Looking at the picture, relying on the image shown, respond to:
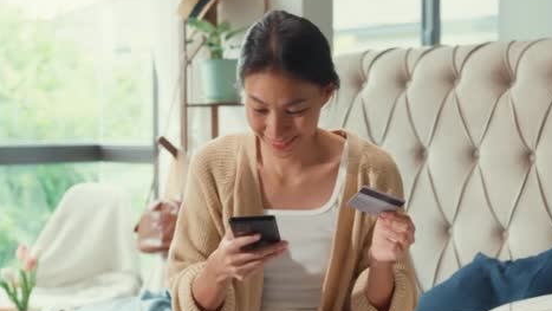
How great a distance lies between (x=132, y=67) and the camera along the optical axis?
4.56 m

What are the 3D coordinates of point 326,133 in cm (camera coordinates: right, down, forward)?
(10, -5, 195)

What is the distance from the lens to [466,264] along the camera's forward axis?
2.42 meters

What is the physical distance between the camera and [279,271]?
1.85m

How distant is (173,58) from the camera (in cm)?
400

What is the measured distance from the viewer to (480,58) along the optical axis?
8.17 feet

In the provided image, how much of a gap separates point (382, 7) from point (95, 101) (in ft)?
5.31

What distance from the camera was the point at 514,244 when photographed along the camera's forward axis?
233 cm

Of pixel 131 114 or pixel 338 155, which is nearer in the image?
pixel 338 155

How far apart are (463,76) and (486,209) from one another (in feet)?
1.19

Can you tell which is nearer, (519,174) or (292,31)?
(292,31)

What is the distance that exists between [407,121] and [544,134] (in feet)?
1.33

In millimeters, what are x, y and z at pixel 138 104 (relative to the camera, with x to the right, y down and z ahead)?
(-660, -245, 4592)

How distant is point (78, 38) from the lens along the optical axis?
454 cm

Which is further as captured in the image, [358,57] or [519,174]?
[358,57]

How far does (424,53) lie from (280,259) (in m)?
1.00

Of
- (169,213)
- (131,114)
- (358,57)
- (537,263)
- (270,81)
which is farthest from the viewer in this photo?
(131,114)

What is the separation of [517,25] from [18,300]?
118 inches

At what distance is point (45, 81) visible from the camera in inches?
176

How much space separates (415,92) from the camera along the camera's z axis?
258cm

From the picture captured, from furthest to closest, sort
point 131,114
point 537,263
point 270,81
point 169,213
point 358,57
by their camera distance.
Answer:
point 131,114
point 169,213
point 358,57
point 537,263
point 270,81

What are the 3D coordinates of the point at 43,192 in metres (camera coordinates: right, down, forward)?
(-1.10, 0.17, 4.50)

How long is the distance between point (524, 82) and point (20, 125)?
8.90 feet
